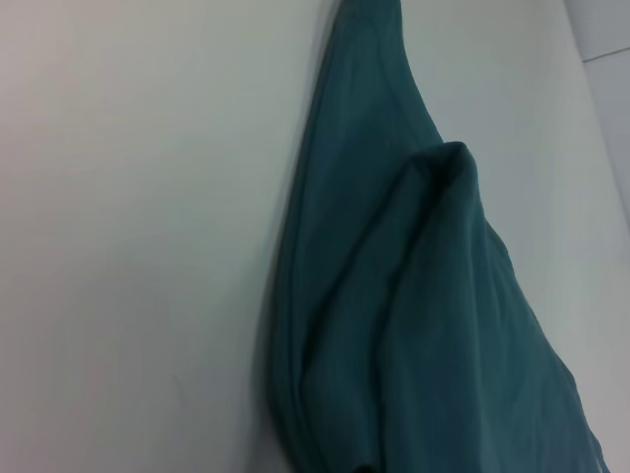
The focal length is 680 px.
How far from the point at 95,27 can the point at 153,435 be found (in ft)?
0.281

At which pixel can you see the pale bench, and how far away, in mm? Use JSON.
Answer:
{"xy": [111, 252], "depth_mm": 136}

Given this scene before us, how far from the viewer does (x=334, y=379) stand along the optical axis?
185 mm

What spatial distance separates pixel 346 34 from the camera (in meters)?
0.246

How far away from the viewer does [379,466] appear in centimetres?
18.8

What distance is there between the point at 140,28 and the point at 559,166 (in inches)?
20.80

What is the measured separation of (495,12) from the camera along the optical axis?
49.6 cm

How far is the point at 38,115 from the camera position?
0.417ft

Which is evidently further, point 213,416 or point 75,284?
point 213,416

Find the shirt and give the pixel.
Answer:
(423,343)

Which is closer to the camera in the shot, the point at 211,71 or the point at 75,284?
the point at 75,284

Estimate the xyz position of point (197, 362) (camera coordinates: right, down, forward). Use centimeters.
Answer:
(-2.7, 2.9, 15.3)

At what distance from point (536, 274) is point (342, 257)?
0.953ft

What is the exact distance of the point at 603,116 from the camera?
93.8cm

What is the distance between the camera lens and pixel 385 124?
257mm

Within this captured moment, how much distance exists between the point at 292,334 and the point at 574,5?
2.604ft

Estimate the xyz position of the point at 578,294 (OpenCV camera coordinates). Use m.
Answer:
(0.226, 0.050, 0.592)

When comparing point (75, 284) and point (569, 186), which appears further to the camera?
point (569, 186)

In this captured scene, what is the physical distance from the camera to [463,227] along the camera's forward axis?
23.4 centimetres
